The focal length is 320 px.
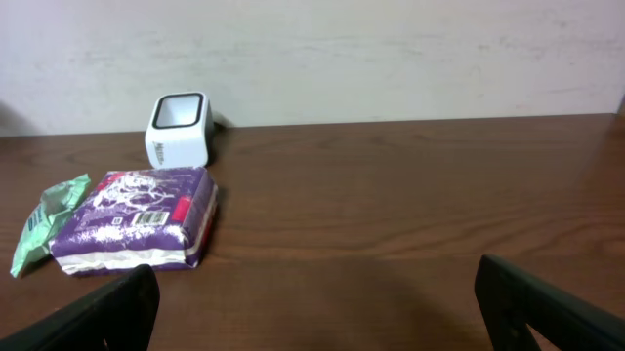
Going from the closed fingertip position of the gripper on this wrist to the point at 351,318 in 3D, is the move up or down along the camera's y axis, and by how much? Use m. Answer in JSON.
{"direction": "down", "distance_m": 0.085}

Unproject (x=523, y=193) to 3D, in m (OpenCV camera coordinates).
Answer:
(0.268, 0.024, 0.392)

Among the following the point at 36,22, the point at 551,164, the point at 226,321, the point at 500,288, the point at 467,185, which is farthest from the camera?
the point at 36,22

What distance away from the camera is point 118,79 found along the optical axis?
57.9cm

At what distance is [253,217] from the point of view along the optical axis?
381mm

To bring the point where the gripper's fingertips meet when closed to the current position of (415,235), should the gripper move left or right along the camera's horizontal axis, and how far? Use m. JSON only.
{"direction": "right", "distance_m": 0.114}

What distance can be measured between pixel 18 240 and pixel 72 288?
134 millimetres

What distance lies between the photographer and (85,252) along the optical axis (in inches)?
11.43

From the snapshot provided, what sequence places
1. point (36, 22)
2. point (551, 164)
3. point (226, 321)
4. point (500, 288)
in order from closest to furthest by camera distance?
point (500, 288), point (226, 321), point (551, 164), point (36, 22)

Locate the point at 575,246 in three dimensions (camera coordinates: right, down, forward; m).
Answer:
(0.267, 0.072, 0.314)

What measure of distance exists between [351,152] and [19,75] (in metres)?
0.625

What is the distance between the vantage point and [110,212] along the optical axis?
1.005ft

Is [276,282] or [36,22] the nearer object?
[276,282]

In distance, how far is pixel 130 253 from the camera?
11.64 inches

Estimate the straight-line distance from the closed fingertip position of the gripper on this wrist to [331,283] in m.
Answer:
0.209

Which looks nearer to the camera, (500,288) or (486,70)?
(500,288)

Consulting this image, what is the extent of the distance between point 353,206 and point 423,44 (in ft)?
1.096

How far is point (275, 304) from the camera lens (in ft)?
0.908

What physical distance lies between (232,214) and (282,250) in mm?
91

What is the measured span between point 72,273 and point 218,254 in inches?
5.40

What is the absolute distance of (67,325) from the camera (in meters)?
0.062

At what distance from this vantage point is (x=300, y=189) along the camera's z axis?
0.426m

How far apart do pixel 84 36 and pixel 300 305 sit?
58.3cm

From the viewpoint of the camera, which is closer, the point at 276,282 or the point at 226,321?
the point at 226,321

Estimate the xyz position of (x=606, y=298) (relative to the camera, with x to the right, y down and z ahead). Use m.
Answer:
(0.248, 0.104, 0.263)

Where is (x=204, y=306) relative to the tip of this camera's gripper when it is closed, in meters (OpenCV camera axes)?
(-0.093, 0.083, 0.184)

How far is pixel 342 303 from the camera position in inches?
10.77
